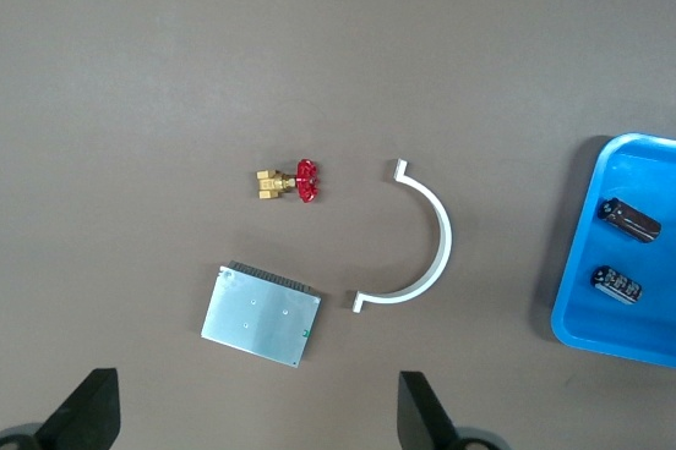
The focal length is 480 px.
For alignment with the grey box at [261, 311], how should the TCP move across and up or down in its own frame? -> 24 millimetres to the left, 92 millimetres down.
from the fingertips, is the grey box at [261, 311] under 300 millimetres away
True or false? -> False.
